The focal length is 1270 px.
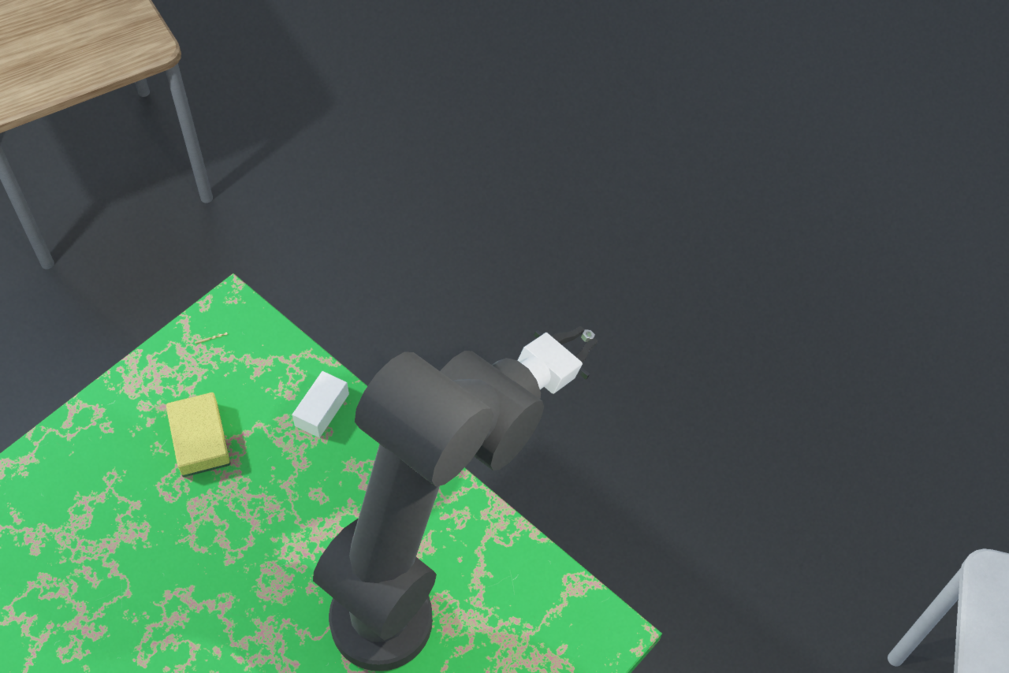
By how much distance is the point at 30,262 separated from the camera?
2.824 meters

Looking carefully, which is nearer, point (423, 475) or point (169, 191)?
point (423, 475)

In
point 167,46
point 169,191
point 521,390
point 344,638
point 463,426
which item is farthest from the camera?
point 169,191

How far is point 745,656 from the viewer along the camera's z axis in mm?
2376

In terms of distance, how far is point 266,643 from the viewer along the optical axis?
1.731 m

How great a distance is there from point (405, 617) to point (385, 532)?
16.9 centimetres

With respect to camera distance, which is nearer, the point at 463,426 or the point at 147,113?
the point at 463,426

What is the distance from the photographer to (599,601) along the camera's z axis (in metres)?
1.776

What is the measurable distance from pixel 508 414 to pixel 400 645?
37.7cm

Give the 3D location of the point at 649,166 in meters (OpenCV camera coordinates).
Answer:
(0.345, -0.403, 3.021)

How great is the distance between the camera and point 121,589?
1.767 meters

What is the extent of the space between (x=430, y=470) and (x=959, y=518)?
153.6 centimetres

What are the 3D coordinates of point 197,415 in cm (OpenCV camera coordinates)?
(-45.3, 11.7, 187.9)

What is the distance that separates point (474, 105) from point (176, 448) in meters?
1.516

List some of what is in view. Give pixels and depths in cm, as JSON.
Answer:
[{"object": "sponge", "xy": [198, 434], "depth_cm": 186.2}]

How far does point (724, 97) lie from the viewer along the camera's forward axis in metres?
3.150

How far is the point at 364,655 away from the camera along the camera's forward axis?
168.9 centimetres

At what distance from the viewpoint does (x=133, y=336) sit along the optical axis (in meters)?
2.725
